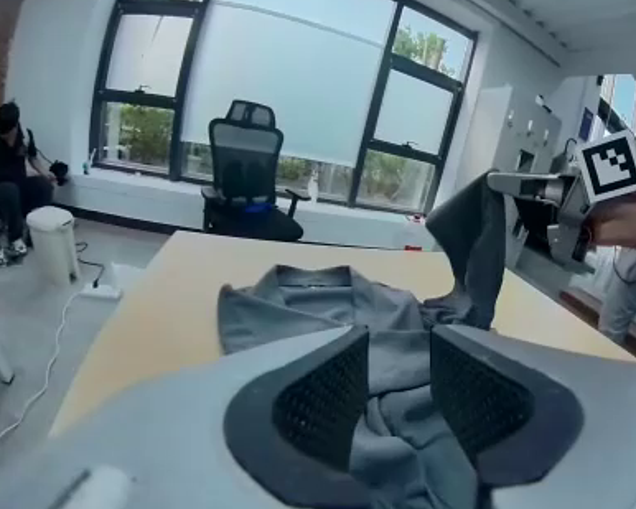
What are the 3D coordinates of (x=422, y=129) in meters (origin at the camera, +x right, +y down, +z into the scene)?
(1.000, -1.249, 2.103)

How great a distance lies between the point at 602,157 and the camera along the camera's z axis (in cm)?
12.5

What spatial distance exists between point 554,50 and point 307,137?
9.672ft

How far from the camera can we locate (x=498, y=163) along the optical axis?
1.565m

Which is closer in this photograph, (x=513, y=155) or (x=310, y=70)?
(x=513, y=155)

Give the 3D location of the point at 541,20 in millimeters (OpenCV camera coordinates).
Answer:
(2074, -2319, 1094)

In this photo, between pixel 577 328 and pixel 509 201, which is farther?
pixel 509 201

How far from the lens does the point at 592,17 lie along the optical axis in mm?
636

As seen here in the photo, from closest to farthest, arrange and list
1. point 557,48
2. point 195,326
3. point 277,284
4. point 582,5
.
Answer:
point 195,326, point 277,284, point 582,5, point 557,48

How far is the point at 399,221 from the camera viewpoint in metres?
2.265

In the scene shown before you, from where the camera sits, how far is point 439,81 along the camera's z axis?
1845mm

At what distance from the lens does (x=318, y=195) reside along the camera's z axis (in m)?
2.395

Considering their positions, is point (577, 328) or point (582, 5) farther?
point (582, 5)

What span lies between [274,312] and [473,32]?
3056 millimetres

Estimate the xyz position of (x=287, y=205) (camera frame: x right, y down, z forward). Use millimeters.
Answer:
(-270, -417, 2161)

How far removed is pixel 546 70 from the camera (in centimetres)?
148.8

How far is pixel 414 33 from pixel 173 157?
2499 millimetres

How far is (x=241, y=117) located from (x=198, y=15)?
115.1 centimetres

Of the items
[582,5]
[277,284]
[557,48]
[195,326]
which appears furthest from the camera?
[557,48]

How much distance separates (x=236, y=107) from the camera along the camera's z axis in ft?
4.827

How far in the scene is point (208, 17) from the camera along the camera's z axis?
1561 mm

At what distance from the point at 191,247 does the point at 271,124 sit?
1342mm

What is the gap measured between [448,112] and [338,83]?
1.184 metres
